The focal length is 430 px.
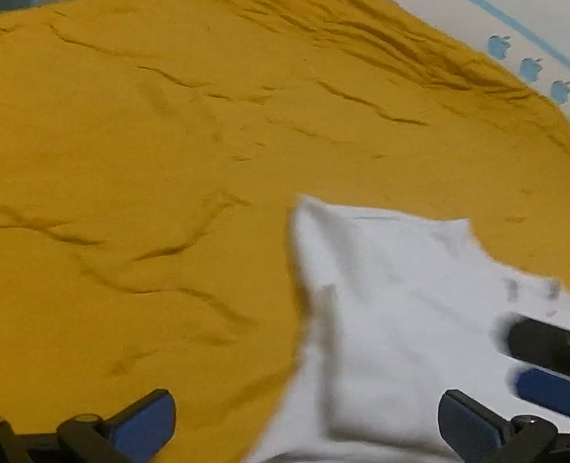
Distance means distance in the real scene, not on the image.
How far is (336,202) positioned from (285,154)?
3.27 inches

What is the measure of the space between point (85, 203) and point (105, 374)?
12.5 centimetres

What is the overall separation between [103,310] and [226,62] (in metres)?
0.523

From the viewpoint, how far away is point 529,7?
1375 millimetres

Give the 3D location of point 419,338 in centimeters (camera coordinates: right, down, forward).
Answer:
(9.0, 7.1, 27.3)

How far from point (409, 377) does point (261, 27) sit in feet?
2.998

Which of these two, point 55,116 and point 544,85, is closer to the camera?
point 55,116

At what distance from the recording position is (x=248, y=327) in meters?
0.240

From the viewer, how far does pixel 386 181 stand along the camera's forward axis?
0.499 m

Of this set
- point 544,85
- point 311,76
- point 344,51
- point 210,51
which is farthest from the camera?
point 544,85

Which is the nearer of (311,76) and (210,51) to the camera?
(210,51)

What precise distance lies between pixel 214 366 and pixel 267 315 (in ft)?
0.177

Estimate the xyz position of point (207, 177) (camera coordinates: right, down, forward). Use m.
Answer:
(-0.061, -0.044, 0.341)

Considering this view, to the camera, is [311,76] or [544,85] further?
[544,85]

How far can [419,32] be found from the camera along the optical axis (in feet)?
4.067

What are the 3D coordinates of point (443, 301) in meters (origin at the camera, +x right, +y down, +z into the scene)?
(0.127, 0.054, 0.325)

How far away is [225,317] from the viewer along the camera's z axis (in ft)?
0.786

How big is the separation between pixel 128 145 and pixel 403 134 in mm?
540

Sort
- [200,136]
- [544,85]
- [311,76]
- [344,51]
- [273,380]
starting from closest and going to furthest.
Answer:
[273,380], [200,136], [311,76], [344,51], [544,85]

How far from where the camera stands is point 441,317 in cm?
30.5

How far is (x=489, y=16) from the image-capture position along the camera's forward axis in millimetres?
1415

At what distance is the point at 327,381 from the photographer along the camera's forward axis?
21.6 centimetres

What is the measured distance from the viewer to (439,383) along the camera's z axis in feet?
0.801
